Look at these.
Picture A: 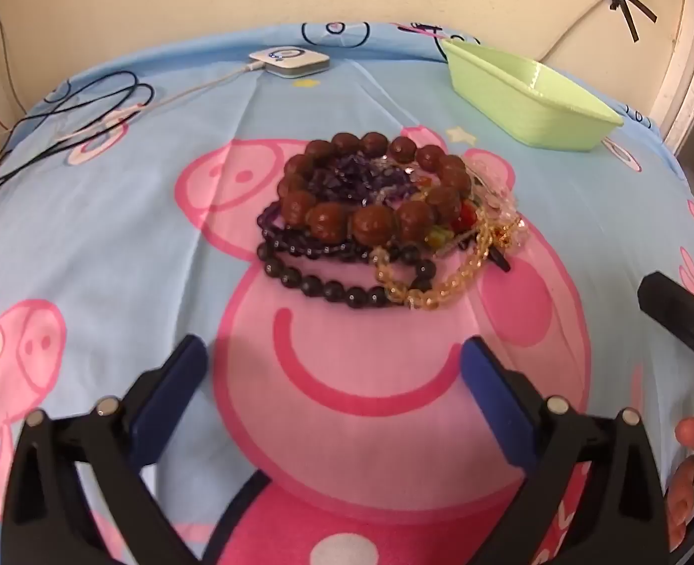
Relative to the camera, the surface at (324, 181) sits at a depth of 0.153 m.
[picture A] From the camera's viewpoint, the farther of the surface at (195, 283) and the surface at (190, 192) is the surface at (190, 192).
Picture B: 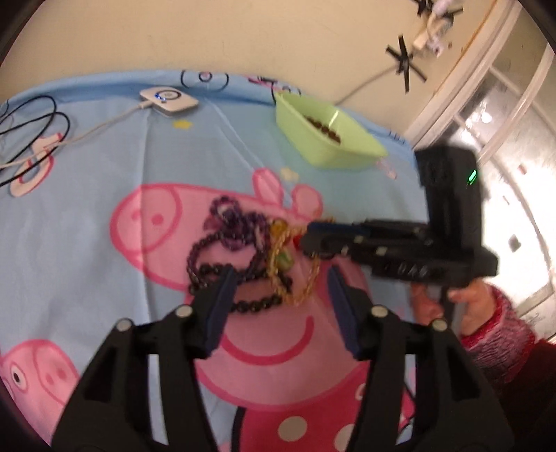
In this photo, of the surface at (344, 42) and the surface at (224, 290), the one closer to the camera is the surface at (224, 290).
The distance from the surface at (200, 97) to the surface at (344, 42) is 0.314 m.
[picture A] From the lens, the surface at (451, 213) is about 0.128 m away.
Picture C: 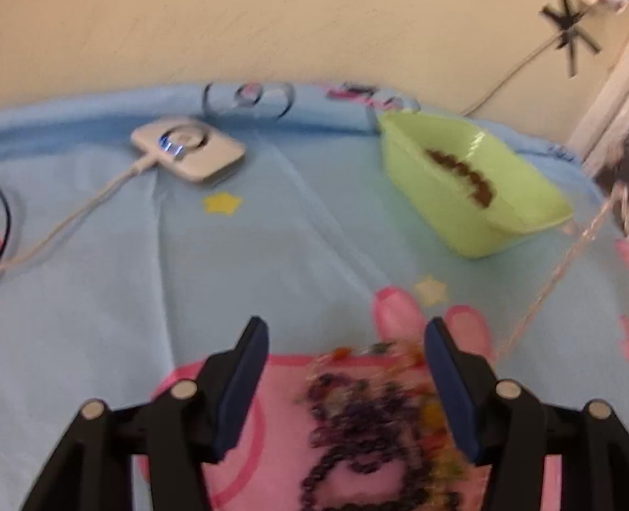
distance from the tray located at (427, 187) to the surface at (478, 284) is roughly 0.086 m
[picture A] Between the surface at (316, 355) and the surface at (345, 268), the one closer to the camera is the surface at (316, 355).
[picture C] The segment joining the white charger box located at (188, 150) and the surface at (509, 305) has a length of 0.280 m.
